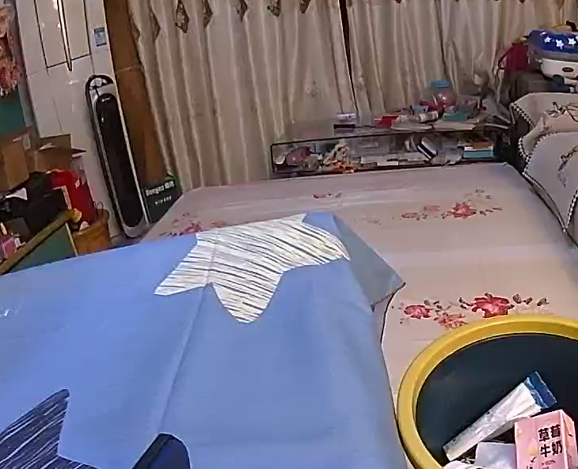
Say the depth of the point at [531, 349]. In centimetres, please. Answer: That's 42.0 centimetres.
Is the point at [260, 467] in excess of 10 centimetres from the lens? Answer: yes
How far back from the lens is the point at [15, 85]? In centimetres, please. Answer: 232.9 centimetres from the camera.
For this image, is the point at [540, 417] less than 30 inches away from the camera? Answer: yes
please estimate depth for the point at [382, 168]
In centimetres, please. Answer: It's 252.4 centimetres away.
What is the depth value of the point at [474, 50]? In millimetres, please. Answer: I'd say 2550 millimetres.
